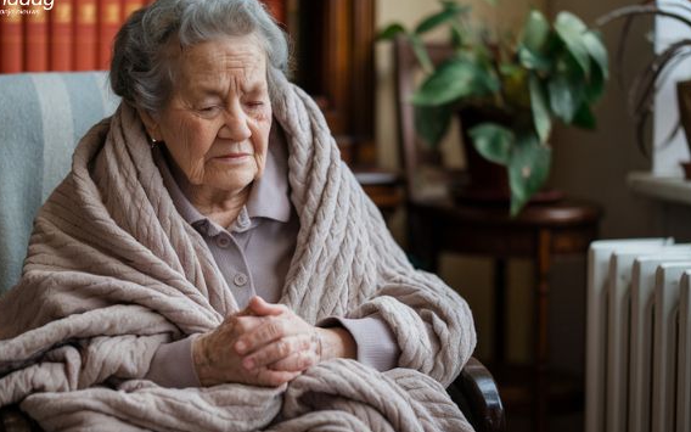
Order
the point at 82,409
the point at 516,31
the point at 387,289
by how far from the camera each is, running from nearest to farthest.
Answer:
the point at 82,409
the point at 387,289
the point at 516,31

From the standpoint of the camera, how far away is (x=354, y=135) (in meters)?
2.82

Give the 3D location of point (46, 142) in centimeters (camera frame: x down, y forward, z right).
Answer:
(-13, 200, -52)

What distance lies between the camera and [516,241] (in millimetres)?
2531

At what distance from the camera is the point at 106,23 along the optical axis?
2.71m

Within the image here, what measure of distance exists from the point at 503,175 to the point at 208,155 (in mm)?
951

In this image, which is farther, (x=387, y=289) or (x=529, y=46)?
(x=529, y=46)

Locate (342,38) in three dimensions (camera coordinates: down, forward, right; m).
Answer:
(-0.43, 2.80, -0.01)

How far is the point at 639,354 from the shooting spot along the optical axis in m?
2.12

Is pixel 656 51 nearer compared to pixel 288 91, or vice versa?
pixel 288 91

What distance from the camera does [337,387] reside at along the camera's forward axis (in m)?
1.59

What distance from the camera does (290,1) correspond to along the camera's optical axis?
2862 mm

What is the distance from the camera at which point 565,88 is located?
2465 millimetres

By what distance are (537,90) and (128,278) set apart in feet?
3.62

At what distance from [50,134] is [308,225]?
1.67 feet

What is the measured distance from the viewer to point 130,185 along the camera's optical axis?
5.78ft

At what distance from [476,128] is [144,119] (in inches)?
35.5

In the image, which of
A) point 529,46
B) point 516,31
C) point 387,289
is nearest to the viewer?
point 387,289

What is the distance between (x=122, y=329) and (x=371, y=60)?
1348 mm

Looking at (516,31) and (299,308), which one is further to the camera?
(516,31)

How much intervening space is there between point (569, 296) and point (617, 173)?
14.8 inches

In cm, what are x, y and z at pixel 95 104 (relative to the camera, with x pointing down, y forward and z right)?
(-20, 207, -45)

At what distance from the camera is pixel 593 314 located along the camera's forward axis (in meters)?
2.23
